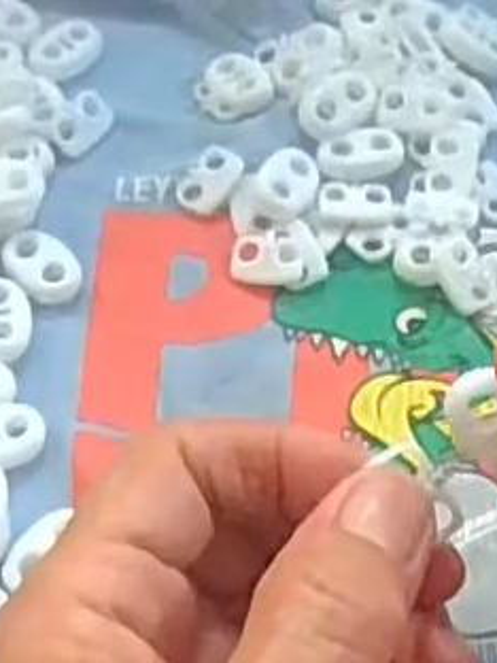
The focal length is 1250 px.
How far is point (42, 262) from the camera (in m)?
0.306
